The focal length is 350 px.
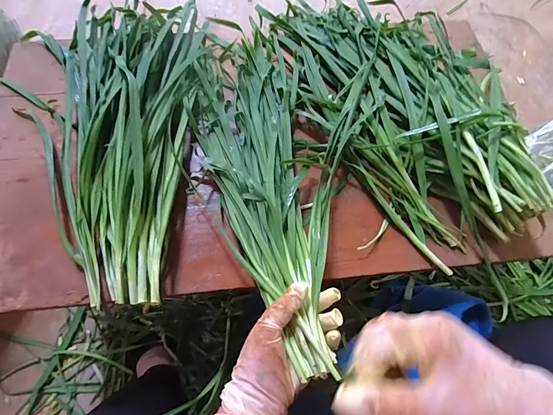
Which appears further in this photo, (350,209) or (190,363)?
(190,363)

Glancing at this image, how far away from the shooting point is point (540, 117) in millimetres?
1016

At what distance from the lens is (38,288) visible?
0.42m

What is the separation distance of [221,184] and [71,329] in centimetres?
53.9

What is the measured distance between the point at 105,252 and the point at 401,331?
35.3 centimetres

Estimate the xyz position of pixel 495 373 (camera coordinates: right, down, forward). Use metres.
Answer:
(0.131, 0.099, 0.208)

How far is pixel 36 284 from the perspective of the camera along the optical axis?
42.3cm

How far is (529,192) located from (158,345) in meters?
0.65

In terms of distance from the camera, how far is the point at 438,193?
48.2 centimetres

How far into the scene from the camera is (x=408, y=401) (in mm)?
208

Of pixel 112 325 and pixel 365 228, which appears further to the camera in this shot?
pixel 112 325

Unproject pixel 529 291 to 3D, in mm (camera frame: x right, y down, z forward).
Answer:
(489, 162, 675)

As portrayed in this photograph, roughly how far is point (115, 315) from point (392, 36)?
2.380 feet

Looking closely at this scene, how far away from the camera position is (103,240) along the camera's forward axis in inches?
16.85

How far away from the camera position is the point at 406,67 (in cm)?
49.9

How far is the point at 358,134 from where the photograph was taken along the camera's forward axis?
479 mm

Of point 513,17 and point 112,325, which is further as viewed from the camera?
point 513,17

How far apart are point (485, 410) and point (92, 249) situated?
407 millimetres

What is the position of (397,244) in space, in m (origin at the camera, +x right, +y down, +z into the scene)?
(0.160, 0.048, 0.461)

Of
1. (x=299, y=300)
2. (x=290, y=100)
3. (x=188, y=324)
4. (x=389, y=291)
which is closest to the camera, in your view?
(x=299, y=300)

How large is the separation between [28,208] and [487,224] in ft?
1.95

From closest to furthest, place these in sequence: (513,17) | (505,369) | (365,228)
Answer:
(505,369) < (365,228) < (513,17)

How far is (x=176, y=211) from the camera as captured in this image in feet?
1.51
